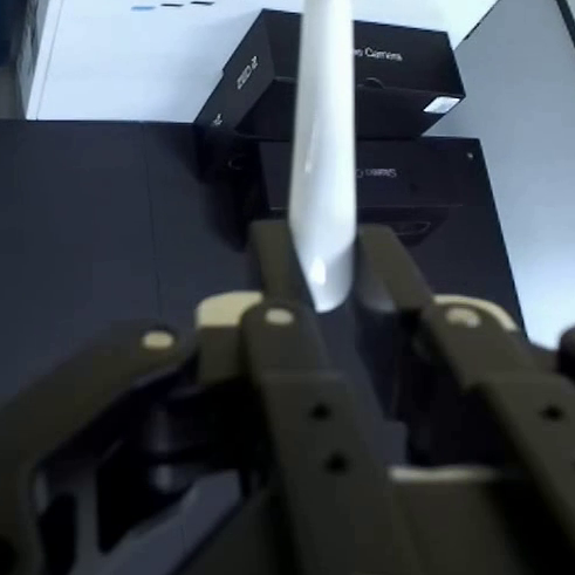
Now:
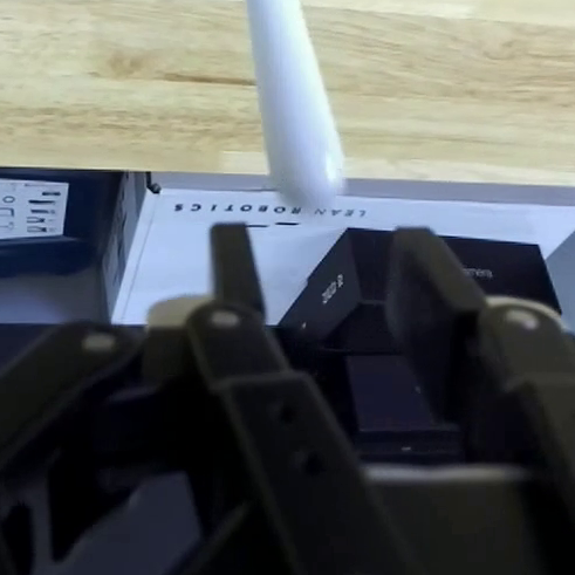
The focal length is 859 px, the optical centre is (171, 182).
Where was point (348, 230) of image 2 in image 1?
[263, 11]
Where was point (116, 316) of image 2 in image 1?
[31, 113]
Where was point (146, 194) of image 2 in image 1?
out of view
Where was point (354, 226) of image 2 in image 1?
[269, 7]
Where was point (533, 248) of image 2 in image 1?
[442, 36]
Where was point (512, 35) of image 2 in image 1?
out of view
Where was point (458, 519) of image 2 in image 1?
on the gripper
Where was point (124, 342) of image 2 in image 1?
on the gripper
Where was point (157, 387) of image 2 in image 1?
on the gripper
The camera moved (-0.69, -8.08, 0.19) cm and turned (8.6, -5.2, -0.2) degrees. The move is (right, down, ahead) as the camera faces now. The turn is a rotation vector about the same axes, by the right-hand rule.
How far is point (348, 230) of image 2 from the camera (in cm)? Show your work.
Match in image 1: (263, 11)
Lens distortion: small
Corrected for the turn = (263, 11) rotated by (-8.6, 5.2, 0.2) degrees = (341, 141)
Shift in y = 141 − 230 = -89 px
Pixels from centre = 141 − 182 = -41 px
Depth = (focal length × move down − pixels from centre × move ahead) ÷ shift = (859 × (-8.08) − (-41) × 0.19) ÷ (-89) = (-6940.72 − (-7.79)) ÷ (-89) = -6932.93 ÷ (-89) = 77.9 cm
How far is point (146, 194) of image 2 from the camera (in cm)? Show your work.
Match in image 1: out of view, so can't triangulate
Depth by eye ≈ 71.5 cm
